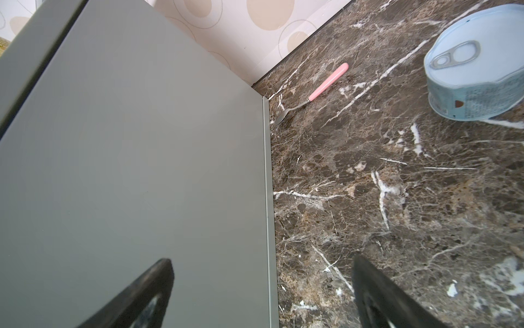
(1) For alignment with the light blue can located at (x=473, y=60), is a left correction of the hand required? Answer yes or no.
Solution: no
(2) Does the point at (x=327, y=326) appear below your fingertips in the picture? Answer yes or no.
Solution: Yes.
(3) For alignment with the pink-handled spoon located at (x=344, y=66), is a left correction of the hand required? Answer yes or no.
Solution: no
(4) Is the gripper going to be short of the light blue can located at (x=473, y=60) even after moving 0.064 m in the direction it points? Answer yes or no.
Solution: yes
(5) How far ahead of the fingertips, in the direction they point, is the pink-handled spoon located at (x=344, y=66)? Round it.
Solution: Around 0.29 m forward.
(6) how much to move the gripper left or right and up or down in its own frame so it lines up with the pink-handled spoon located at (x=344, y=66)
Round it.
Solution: It's 0.15 m right and 0.08 m up.
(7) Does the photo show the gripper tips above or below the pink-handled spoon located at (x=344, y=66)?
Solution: The gripper tips appear below the pink-handled spoon located at (x=344, y=66) in the photo.
